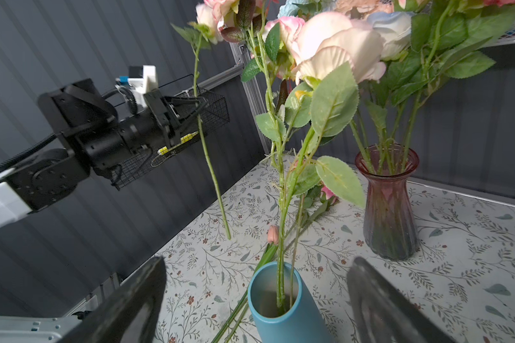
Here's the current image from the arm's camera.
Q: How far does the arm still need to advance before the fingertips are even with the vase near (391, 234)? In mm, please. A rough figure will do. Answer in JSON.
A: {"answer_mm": 237}
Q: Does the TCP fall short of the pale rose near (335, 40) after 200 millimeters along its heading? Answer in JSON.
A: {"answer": false}
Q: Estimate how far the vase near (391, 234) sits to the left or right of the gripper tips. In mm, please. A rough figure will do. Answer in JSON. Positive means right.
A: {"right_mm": 250}
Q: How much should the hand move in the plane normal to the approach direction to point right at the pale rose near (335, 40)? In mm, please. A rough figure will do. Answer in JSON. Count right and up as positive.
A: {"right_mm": 59, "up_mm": 83}
